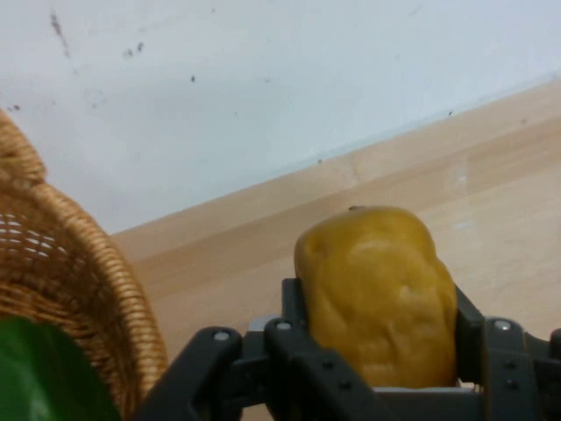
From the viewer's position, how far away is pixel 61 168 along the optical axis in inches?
12.67

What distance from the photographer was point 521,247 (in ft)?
0.876

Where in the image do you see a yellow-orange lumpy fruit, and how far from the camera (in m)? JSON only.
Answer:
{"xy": [377, 293], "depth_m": 0.147}

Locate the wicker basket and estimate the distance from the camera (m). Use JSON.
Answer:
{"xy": [69, 289], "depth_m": 0.265}

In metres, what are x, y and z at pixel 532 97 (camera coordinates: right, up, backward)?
(0.137, 0.061, -0.291)

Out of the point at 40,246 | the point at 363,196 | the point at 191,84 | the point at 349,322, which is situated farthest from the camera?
the point at 191,84

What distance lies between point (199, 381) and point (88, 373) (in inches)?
6.04

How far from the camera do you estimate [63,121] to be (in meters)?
0.331

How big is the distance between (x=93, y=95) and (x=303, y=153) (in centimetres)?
14.0

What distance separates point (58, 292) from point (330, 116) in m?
0.174

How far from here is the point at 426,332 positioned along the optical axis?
14.5cm

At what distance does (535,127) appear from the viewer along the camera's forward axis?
286mm

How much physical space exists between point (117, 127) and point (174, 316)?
0.403ft

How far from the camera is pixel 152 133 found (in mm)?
317

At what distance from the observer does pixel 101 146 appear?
0.320m

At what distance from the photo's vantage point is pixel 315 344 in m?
0.123

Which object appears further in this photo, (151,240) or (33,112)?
(33,112)

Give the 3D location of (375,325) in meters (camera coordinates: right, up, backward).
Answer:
(0.026, -0.031, -0.144)

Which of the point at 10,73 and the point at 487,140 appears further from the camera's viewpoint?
the point at 10,73
